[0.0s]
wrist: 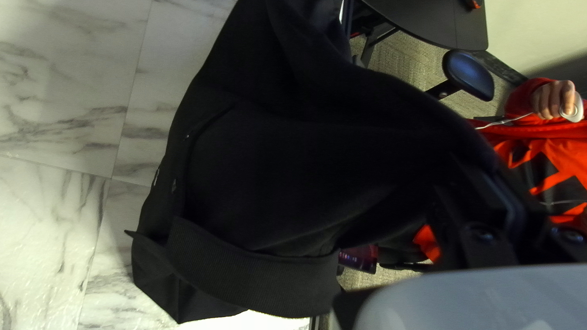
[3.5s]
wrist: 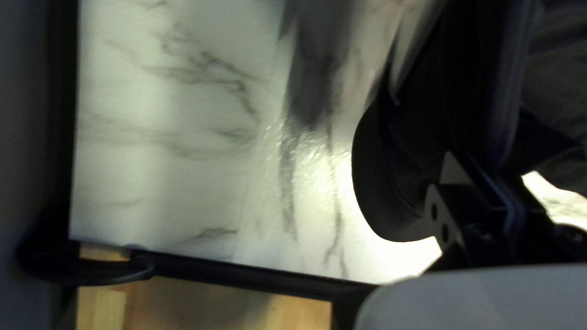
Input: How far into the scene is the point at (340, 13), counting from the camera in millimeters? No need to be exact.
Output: 347
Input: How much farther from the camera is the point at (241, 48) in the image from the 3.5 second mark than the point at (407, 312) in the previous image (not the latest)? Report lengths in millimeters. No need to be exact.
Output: 282
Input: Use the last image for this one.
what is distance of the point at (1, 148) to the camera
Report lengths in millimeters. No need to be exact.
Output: 313
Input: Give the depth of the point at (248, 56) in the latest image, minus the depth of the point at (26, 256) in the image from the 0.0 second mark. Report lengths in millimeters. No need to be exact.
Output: -84
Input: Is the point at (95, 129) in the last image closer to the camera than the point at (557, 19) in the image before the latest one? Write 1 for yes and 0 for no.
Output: 1
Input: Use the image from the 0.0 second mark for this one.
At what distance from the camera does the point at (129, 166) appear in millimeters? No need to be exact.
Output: 510
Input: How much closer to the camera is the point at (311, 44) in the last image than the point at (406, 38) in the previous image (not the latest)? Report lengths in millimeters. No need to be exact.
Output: 1915
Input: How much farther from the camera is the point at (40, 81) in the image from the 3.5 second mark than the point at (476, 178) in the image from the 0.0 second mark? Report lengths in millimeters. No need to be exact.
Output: 220
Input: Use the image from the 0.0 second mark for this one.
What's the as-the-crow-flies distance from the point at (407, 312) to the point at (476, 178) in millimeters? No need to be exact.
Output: 72
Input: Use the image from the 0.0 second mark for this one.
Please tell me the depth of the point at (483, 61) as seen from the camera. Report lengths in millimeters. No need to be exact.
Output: 2541
